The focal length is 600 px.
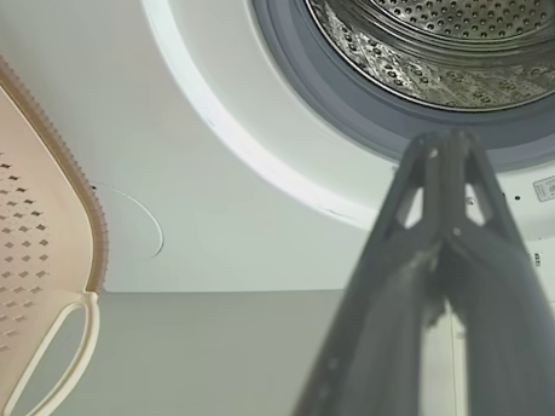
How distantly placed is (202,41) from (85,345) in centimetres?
25.7

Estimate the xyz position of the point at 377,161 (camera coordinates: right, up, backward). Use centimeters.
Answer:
(9.0, 4.1, -55.0)

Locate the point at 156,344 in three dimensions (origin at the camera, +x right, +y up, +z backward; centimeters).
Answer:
(-15.5, -18.1, -92.1)

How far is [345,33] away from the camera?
0.528 m

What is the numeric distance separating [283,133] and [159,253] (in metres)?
0.221

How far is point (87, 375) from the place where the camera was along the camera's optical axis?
0.803 meters

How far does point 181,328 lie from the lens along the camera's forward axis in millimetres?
971

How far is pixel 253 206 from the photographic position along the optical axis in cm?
61.1

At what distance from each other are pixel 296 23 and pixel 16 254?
12.45 inches

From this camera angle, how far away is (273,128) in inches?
21.93

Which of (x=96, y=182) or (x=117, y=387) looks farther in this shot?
(x=117, y=387)

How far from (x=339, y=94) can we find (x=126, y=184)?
0.235 metres

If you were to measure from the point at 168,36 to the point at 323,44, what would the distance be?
123 millimetres

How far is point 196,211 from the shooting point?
63.8cm

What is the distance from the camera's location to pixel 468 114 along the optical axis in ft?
1.755

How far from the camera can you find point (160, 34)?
0.505 metres

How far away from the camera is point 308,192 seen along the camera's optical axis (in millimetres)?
587

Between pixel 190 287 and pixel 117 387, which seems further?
pixel 117 387

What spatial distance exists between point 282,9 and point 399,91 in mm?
139

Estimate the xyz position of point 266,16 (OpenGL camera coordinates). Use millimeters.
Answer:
(-11, 152, -481)
